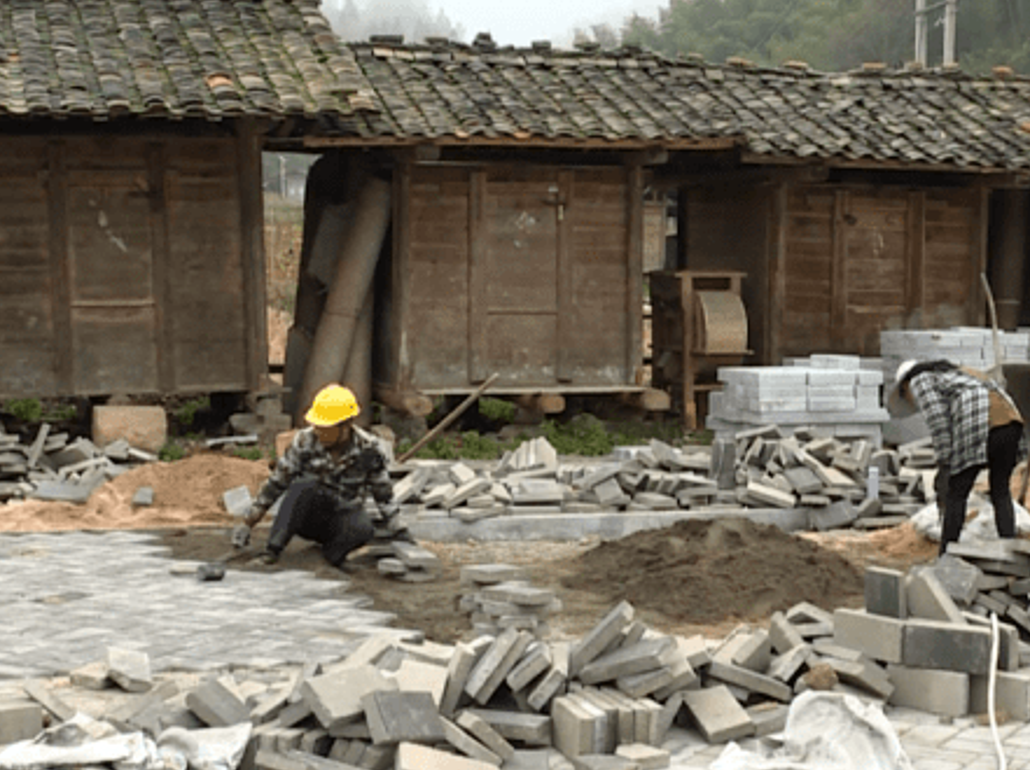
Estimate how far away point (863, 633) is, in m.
7.297
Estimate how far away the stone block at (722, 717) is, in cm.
666.4
